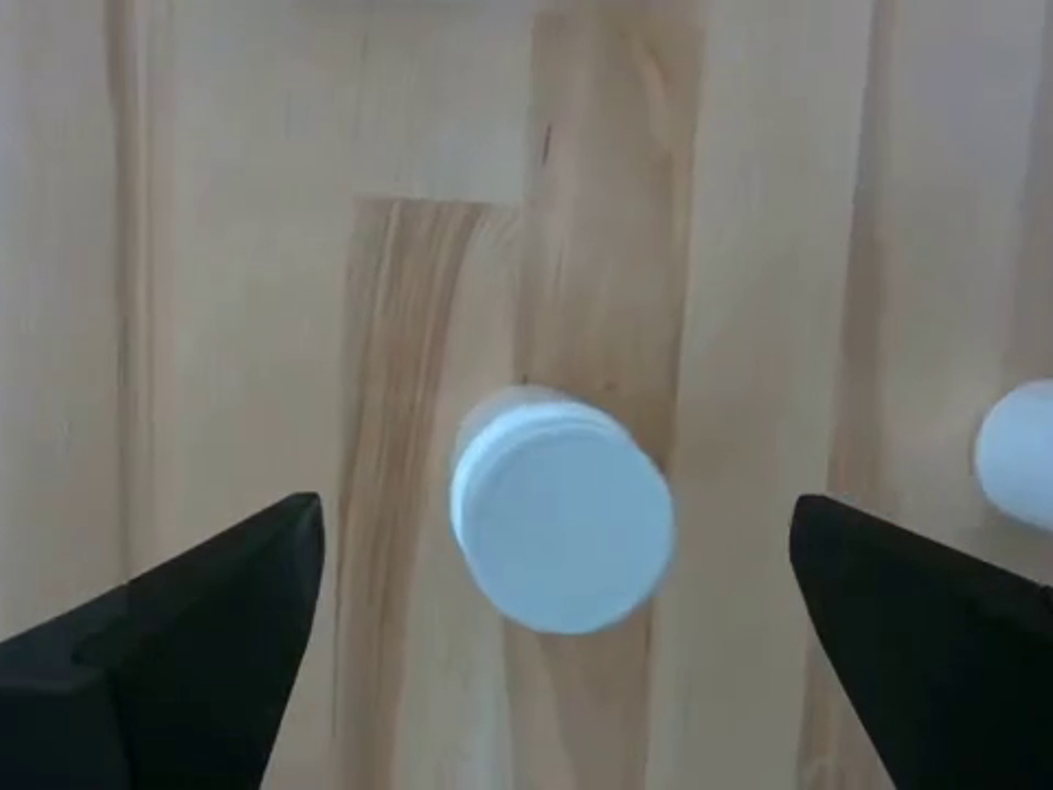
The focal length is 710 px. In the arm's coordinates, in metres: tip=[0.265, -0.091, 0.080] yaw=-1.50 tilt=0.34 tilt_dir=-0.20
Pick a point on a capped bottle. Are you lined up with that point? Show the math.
Capped bottle: at (562, 523)
Spot straight below the gripper: (549, 511)
Error right in the image ~ 0.002 m
Error up in the image ~ -0.002 m
Image right, in the arm's axes = (cos(yaw), sin(yaw)) = (cos(-1.50), sin(-1.50)) = (0.071, -0.997)
Image up, in the arm's axes = (-sin(yaw), cos(yaw)) = (0.997, 0.071)
Move = error right * image right + error up * image up = 0.002 * (0.071, -0.997) + (-0.002) * (0.997, 0.071) = (-0.002, -0.002) m
Goal = tip + move = (0.265, -0.091) + (-0.002, -0.002) = (0.263, -0.093) m
Distance to move = sqrt((-0.002)**2 + (-0.002)**2) = 0.003 m
Lined up (within 0.02 m)? 0.003 < 0.02, so yes
